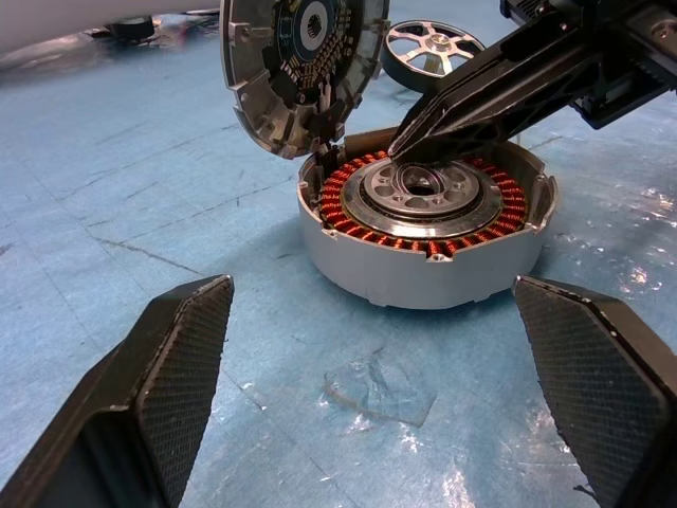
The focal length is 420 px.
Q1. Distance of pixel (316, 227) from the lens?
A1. The depth at pixel (316, 227) is 13.9 centimetres.

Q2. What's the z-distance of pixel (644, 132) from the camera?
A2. The camera is separated from pixel (644, 132) by 24.0 centimetres.

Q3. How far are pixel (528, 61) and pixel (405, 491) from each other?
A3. As the crow flies, pixel (528, 61) to pixel (405, 491) is 14.3 centimetres.

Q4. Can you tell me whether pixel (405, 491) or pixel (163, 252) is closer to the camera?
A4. Between pixel (163, 252) and pixel (405, 491), the nearer to the camera turns out to be pixel (405, 491).

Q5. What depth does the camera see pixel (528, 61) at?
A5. The distance between the lens and pixel (528, 61) is 14.5 centimetres.

